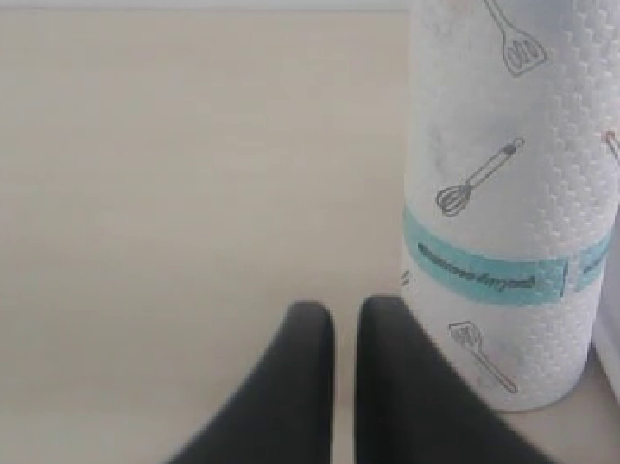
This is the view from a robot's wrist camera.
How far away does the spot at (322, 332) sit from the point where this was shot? approx. 10.7 cm
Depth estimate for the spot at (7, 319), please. approx. 38.7 cm
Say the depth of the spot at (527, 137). approx. 26.4 cm
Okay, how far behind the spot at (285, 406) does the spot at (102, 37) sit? approx. 54.2 cm
